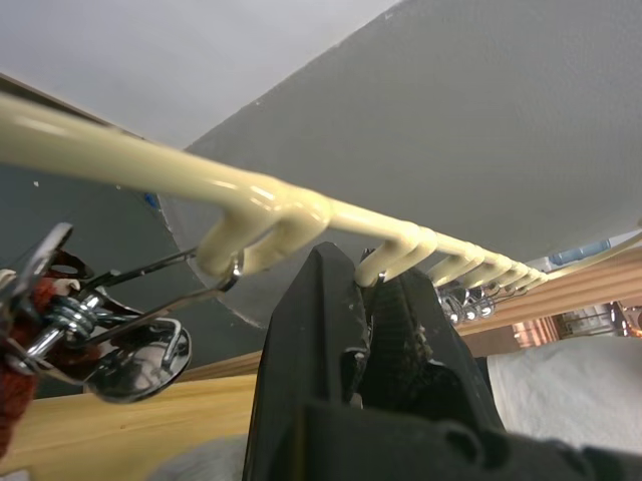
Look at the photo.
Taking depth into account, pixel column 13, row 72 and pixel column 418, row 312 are 98 cm apart.
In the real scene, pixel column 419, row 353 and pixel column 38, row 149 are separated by 6 cm, point to point.
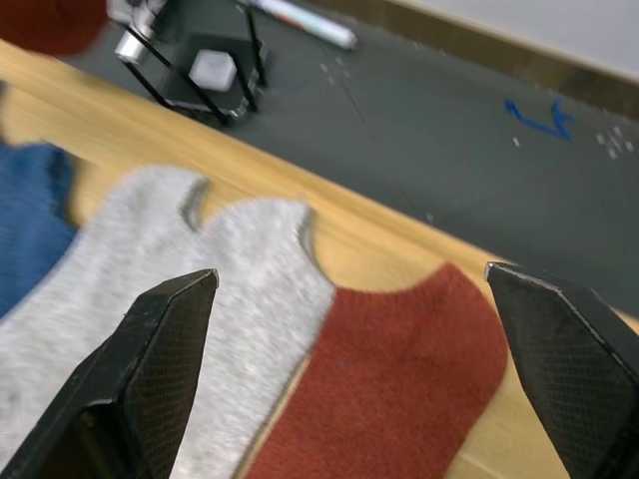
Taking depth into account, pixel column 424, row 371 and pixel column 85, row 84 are 30 cm apart.
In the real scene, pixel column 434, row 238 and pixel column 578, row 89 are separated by 91 cm, point to point.
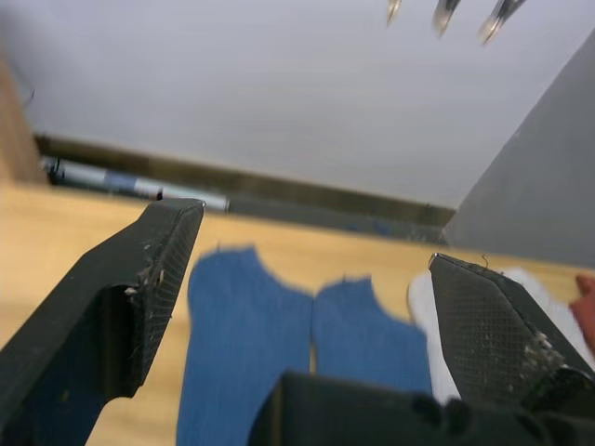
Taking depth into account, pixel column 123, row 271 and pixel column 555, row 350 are 7 cm apart.
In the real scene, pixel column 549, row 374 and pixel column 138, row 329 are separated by 7 cm, point to point.
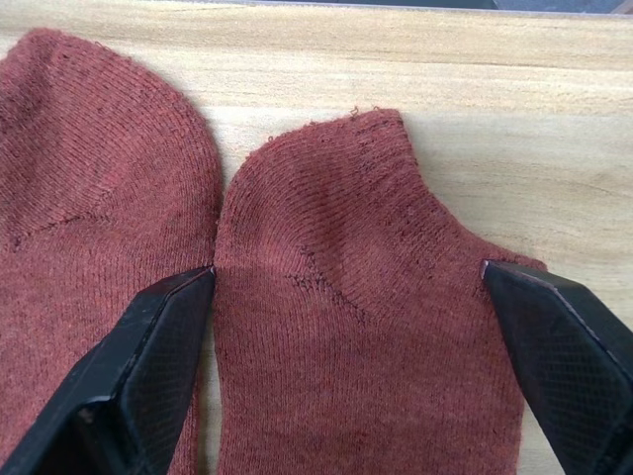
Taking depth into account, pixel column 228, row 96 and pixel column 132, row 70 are 3 cm apart.
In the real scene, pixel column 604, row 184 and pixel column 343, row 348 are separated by 9 cm, point to point.
